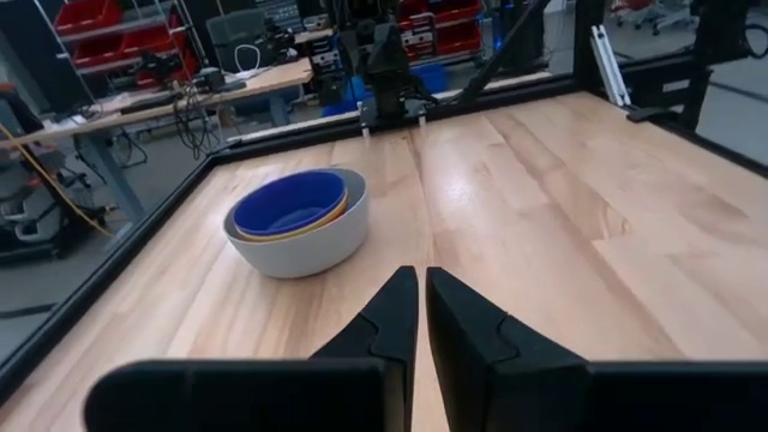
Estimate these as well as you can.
How far would my fingertips travel in a straight line to get to the grey bowl at (297, 257) in m? Answer in a sentence.
=> The gap between the jaw tips and the grey bowl at (297, 257) is about 0.286 metres.
By how much should the gripper move forward to bring its tips level with the dark blue bowl at (294, 199) in m? Answer in a sentence.
=> The forward offset of the dark blue bowl at (294, 199) from the gripper's fingertips along the gripper's axis is 0.346 metres.
Are my finger tips less than 0.6 metres off from the yellow bowl at (337, 211)? Reply YES or NO.
=> YES
How much left-right adjustment before the fingers are lined up with the dark blue bowl at (294, 199) in m? Answer in a sentence.
=> Laterally, the dark blue bowl at (294, 199) lies away from the gripper tips by 0.122 metres to the left.
